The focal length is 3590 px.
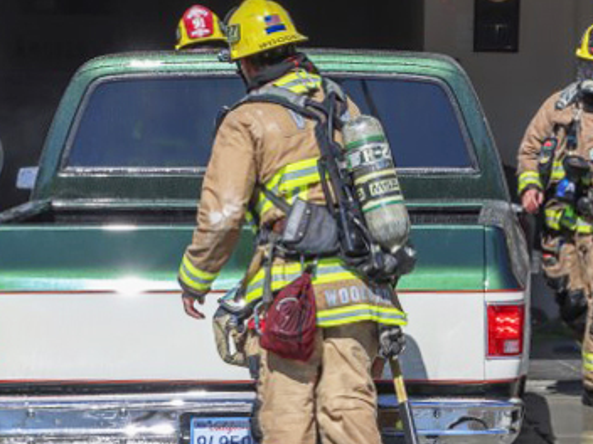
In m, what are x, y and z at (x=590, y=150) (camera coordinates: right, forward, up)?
(1.47, 17.91, 0.36)

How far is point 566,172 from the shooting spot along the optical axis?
17.9m

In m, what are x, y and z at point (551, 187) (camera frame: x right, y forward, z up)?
(1.29, 18.13, 0.17)

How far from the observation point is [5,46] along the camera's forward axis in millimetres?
33775

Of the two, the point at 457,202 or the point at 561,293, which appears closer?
the point at 457,202

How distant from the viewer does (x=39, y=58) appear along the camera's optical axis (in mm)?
33993

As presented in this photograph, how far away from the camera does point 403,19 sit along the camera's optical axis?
30065mm

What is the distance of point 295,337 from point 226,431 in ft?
3.85

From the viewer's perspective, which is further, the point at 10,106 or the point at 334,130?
the point at 10,106

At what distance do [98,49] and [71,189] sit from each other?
62.1 ft

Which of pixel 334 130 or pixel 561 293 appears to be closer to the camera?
pixel 334 130

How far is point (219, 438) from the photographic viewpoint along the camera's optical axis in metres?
12.5

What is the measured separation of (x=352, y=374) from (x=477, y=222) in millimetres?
1917

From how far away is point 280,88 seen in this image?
1206 cm

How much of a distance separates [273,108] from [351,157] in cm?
35

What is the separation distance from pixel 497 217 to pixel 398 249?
2.16 m

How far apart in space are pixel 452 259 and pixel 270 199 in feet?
2.85

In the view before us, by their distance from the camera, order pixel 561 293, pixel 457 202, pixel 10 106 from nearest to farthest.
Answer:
pixel 457 202 < pixel 561 293 < pixel 10 106

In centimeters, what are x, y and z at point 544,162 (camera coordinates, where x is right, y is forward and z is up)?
(125, 1809, 30)

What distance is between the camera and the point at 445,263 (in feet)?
41.2

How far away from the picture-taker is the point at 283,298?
37.7 ft

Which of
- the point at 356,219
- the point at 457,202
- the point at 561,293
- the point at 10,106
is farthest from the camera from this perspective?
the point at 10,106

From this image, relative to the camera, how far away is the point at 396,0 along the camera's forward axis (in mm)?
30749
